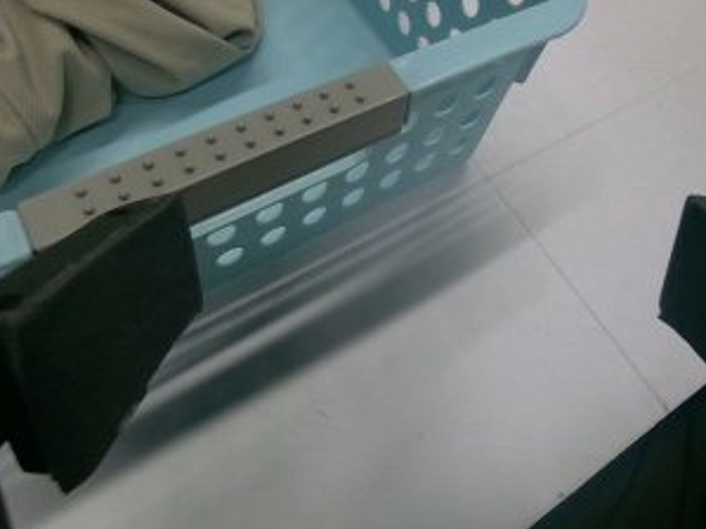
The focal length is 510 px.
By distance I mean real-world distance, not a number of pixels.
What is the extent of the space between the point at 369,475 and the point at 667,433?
4.03 inches

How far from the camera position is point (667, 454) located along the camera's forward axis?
163 millimetres

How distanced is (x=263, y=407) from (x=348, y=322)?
0.039 m

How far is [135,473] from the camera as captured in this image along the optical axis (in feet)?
0.508

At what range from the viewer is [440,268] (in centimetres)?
18.6

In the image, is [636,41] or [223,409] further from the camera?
[636,41]

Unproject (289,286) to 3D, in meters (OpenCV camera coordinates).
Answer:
(-0.022, 0.008, 0.180)

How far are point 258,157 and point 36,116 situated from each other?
0.108m

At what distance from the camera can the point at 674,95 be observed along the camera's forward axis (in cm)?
22.7

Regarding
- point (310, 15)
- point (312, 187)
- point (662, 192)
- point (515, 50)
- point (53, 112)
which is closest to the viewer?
point (515, 50)

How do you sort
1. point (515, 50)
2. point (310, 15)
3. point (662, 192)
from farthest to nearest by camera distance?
1. point (310, 15)
2. point (662, 192)
3. point (515, 50)

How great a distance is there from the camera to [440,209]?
19.5 centimetres

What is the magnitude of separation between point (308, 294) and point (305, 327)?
0.47 inches

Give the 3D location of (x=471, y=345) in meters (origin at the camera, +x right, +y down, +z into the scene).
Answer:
(0.041, 0.028, 0.174)

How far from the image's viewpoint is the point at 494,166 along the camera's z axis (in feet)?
0.672

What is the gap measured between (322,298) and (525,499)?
92mm

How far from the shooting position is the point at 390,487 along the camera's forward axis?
156mm

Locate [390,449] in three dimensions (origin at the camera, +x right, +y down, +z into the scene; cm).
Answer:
(1.2, 5.8, 16.0)

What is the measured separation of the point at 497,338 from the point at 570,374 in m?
0.028

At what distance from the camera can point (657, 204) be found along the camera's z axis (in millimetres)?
202

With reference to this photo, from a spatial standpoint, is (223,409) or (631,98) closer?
(223,409)

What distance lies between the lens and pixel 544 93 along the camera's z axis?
0.222 m
